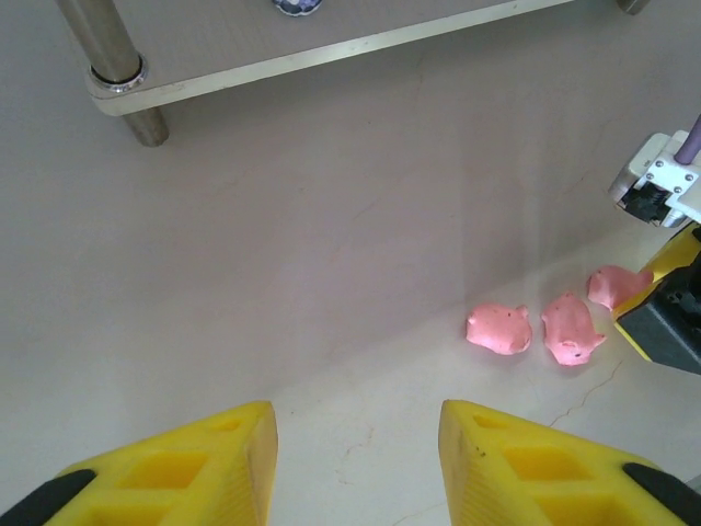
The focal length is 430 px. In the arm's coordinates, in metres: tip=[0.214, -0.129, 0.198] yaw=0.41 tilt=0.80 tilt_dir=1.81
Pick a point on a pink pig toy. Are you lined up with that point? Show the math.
Pink pig toy: pixel (497, 328)
Where the gripper would land if lowered straight down: (308, 417)
Error right in the image ≈ 0.118 m
Error up in the image ≈ 0.053 m
Image right, in the arm's axes = (cos(yaw), sin(yaw)) = (cos(0.41), sin(0.41)) = (0.917, 0.399)
Image up, in the arm's axes = (-sin(yaw), cos(yaw)) = (-0.399, 0.917)
Move = error right × image right + error up × image up = 0.118 × (0.917, 0.399) + 0.053 × (-0.399, 0.917) = (0.087, 0.096) m
Goal = tip + move = (0.214, -0.129) + (0.087, 0.096) = (0.301, -0.033) m
Length of the move = √(0.087² + 0.096²) = 0.130 m
Lined up (within 0.02 m)? 0.130 ≥ 0.02, so no
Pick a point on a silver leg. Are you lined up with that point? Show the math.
Silver leg: pixel (95, 22)
Where the gripper would land if lowered straight down: (308, 417)
Error right in the image ≈ -0.113 m
Error up in the image ≈ 0.179 m
Image right, in the arm's axes = (cos(yaw), sin(yaw)) = (cos(0.41), sin(0.41)) = (0.917, 0.399)
Image up, in the arm's axes = (-sin(yaw), cos(yaw)) = (-0.399, 0.917)
Move = error right × image right + error up × image up = -0.113 × (0.917, 0.399) + 0.179 × (-0.399, 0.917) = (-0.175, 0.119) m
Goal = tip + move = (0.214, -0.129) + (-0.175, 0.119) = (0.039, -0.010) m
Length of the move = √((-0.175)² + 0.119²) = 0.212 m
Lined up (within 0.02 m)? 0.212 ≥ 0.02, so no
